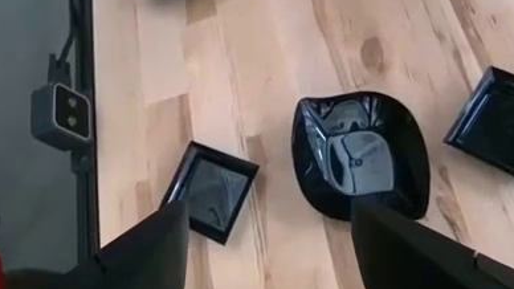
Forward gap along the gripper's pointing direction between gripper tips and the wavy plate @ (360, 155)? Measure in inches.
Approximately 6.7 inches.

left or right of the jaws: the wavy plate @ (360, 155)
Right.

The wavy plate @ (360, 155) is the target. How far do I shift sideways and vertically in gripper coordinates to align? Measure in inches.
Right 2.8 inches; down 2.1 inches.

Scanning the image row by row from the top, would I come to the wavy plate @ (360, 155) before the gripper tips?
Yes.

